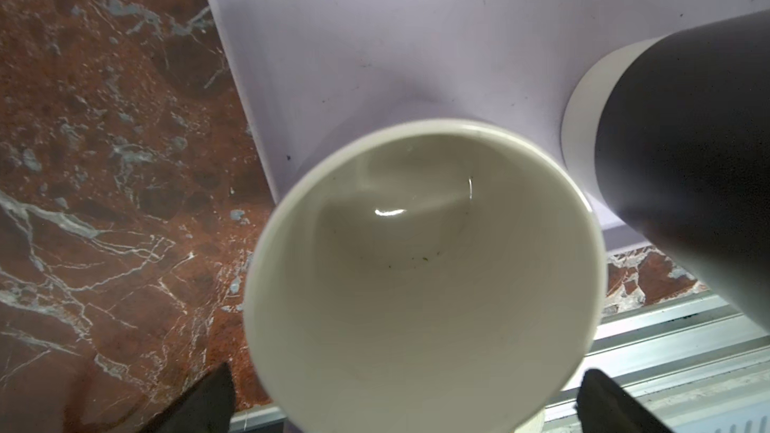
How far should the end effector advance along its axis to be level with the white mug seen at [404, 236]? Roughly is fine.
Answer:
8 centimetres
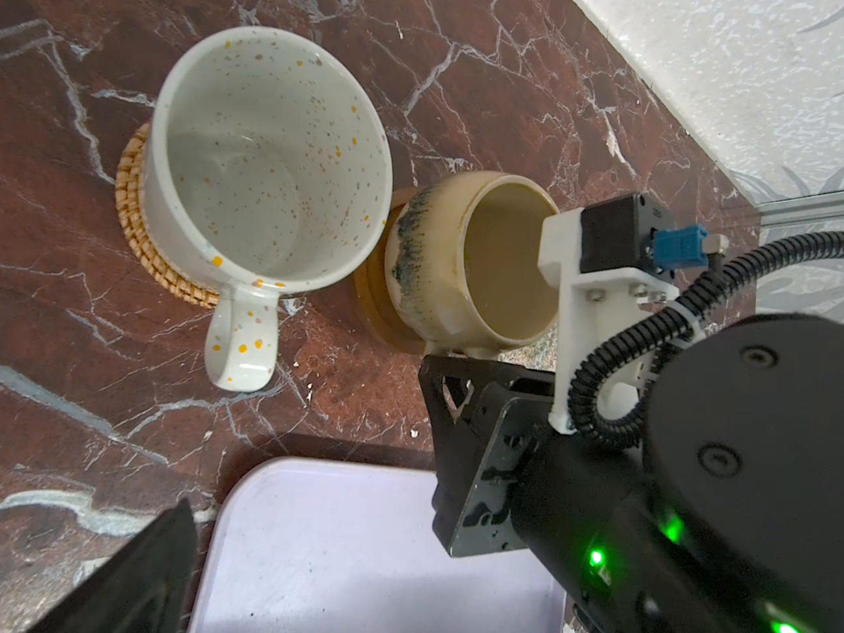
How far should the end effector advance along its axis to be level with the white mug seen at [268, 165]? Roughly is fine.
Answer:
18 centimetres
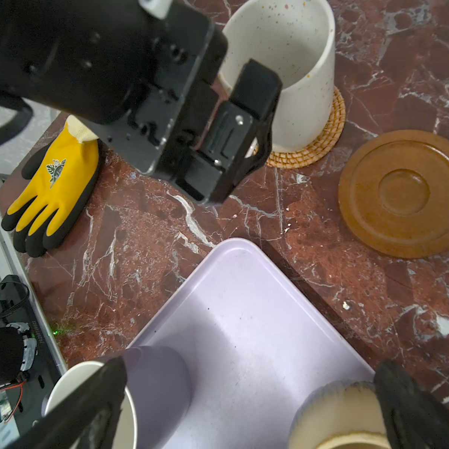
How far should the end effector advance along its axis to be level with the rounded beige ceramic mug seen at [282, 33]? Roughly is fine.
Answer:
21 centimetres
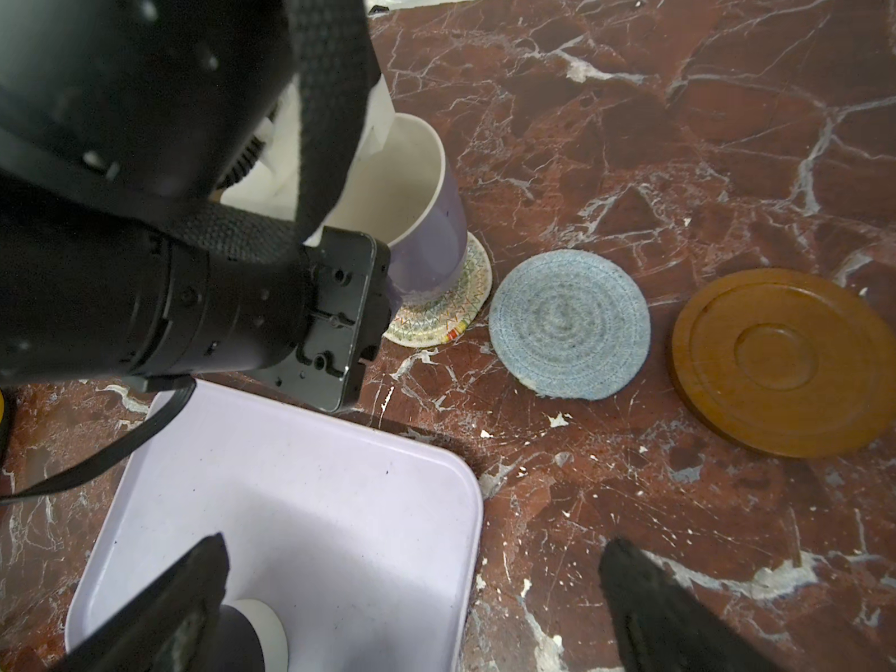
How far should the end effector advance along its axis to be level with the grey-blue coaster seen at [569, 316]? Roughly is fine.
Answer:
19 centimetres
